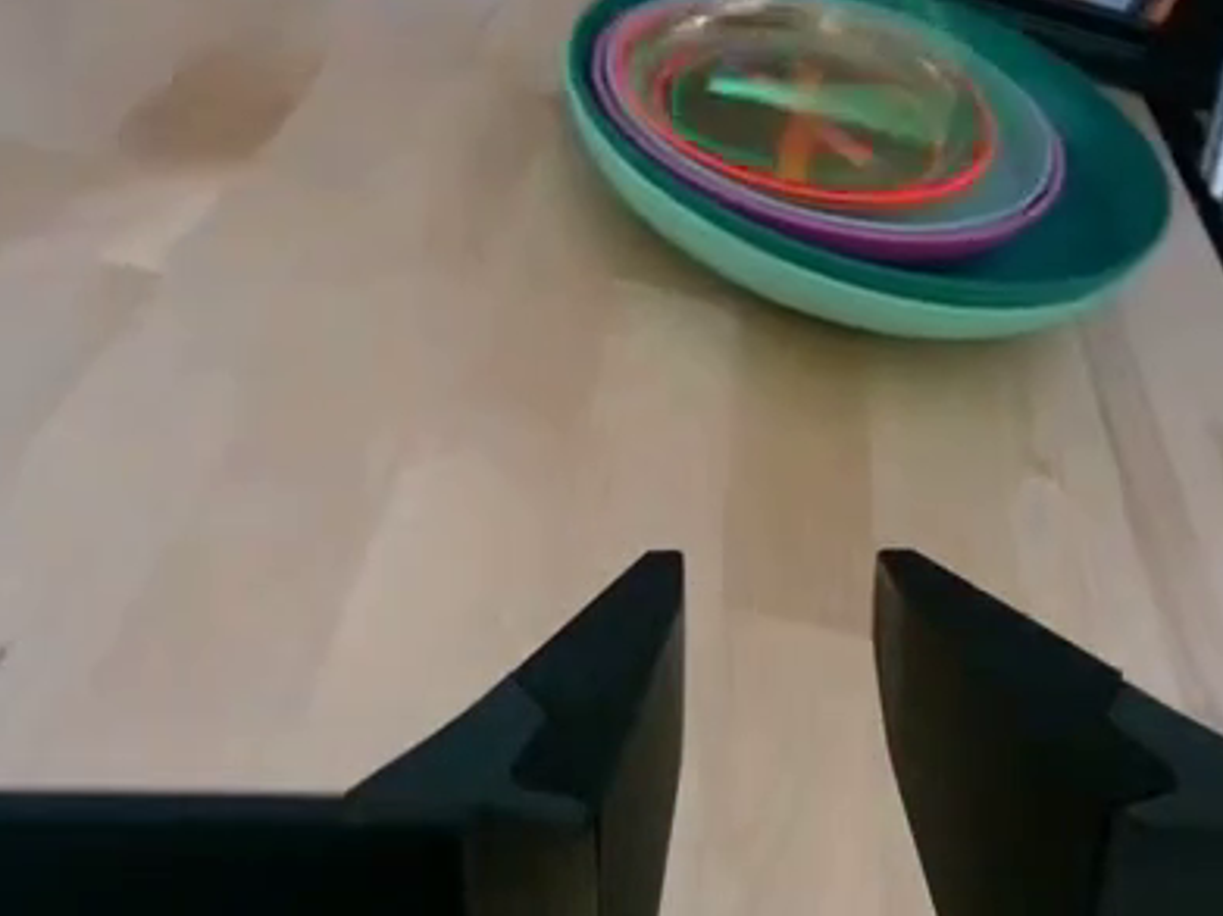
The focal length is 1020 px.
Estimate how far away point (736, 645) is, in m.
0.276
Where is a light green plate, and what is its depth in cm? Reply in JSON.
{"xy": [764, 264], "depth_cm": 34.1}
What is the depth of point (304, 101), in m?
0.406
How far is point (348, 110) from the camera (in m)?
0.408
